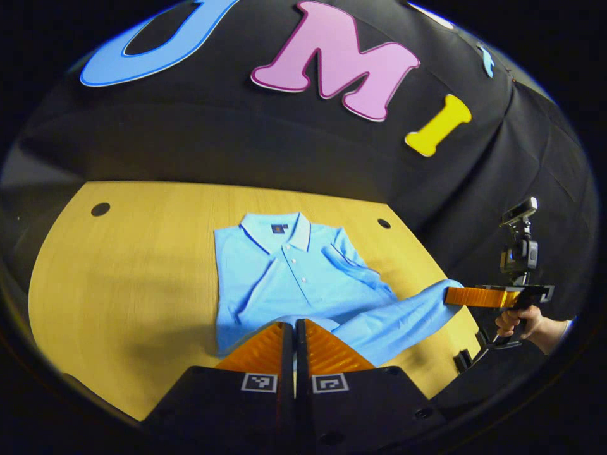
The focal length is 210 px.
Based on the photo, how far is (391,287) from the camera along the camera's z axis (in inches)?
17.31

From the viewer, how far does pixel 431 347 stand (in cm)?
31.1

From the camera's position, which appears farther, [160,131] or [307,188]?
[307,188]

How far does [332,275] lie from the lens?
16.05 inches

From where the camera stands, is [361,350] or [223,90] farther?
[223,90]

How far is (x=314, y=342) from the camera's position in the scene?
101 millimetres

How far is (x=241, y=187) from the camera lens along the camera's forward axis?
56.5 cm

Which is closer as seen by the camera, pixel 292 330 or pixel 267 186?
pixel 292 330

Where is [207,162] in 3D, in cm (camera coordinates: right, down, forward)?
(-23.1, -17.9, 43.2)

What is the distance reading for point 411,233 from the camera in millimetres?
721

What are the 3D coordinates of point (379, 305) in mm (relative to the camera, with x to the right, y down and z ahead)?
(158, 182, 374)

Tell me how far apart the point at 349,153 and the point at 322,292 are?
1.353ft

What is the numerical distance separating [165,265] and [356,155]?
55.1 centimetres

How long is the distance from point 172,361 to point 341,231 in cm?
49.4

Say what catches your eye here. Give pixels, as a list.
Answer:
- tabletop (100, 278)

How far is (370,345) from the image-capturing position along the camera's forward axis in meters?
0.161

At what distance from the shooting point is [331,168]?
1.833ft

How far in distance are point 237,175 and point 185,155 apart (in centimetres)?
15.4
